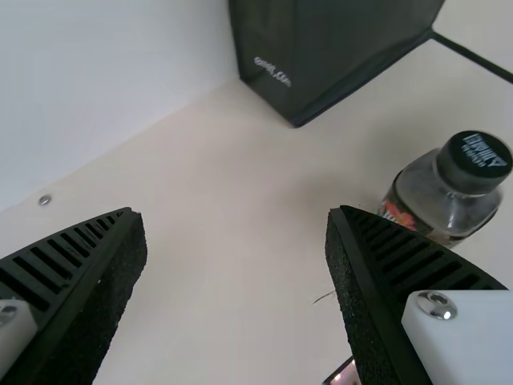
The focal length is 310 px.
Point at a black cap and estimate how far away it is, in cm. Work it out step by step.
Position in the image: (474, 160)
Edges: (450, 138), (497, 185)
Apparent span = sqrt((497 - 450)^2 + (185 - 138)^2) = 66 px
True span: about 4.0 cm
Depth = focal length * true span / apparent span = 310 * 4.0 / 66 = 18.8 cm
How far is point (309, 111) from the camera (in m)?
0.418
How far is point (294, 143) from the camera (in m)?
0.411
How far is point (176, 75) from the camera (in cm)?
41.3
